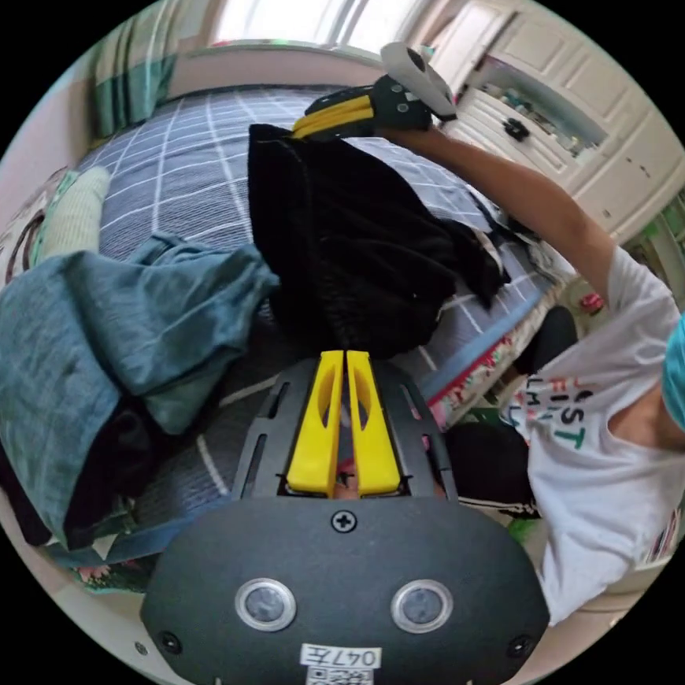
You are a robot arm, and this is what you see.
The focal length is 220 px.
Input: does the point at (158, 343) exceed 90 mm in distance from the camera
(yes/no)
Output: Yes
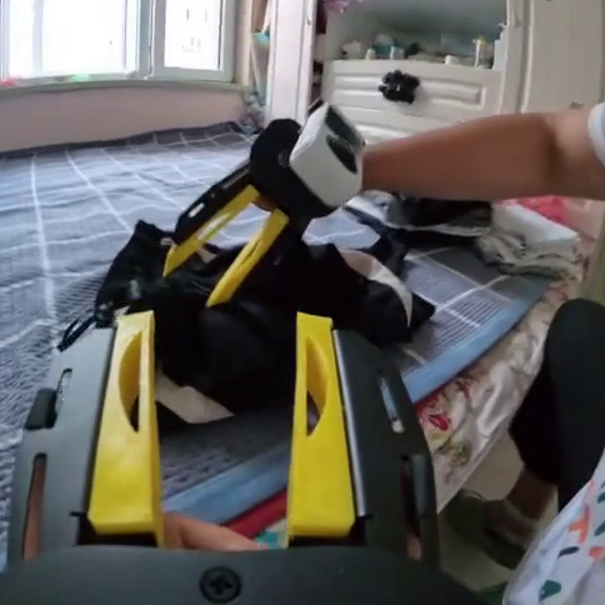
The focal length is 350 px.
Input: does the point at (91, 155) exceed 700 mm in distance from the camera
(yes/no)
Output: Yes
